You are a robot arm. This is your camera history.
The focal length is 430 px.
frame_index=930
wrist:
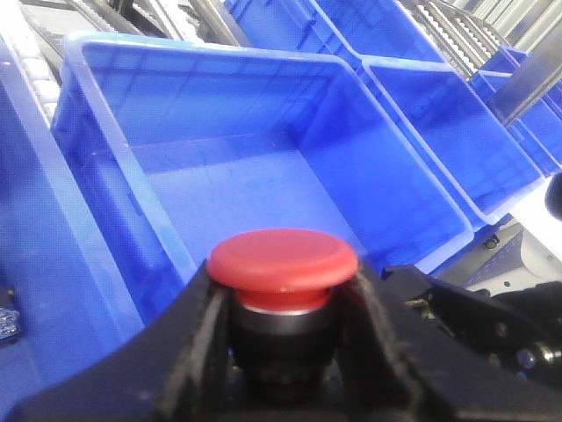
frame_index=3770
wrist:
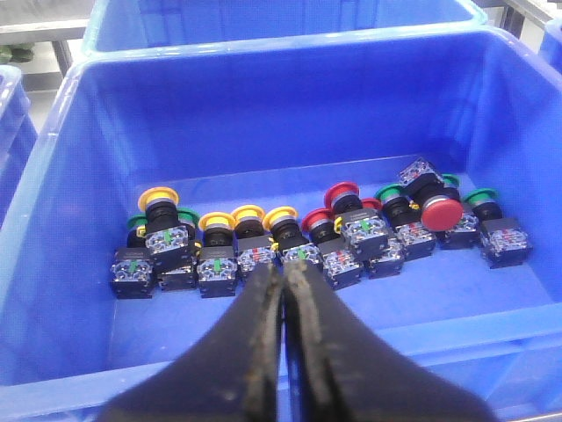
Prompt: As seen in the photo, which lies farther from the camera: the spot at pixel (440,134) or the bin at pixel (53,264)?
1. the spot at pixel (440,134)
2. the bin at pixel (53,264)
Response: 1

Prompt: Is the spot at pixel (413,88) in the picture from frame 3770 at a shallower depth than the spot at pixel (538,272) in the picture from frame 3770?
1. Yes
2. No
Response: 2

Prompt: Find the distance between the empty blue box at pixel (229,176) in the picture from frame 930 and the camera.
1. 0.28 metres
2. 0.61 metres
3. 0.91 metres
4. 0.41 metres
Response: 2

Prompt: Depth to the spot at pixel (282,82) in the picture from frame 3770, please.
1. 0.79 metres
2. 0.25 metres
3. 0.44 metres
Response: 3

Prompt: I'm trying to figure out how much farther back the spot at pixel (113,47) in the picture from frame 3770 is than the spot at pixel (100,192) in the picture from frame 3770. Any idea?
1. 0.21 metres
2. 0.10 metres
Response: 2

